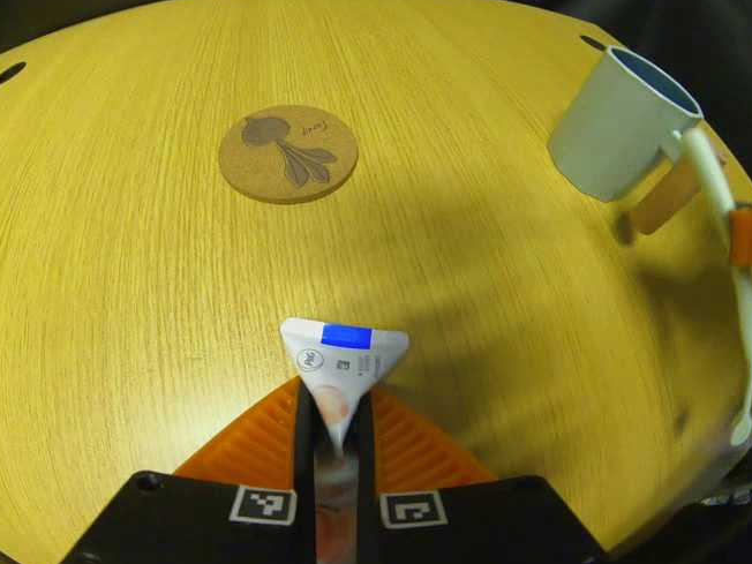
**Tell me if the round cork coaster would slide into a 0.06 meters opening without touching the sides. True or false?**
false

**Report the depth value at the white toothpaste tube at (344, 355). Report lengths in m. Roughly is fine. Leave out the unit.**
0.13

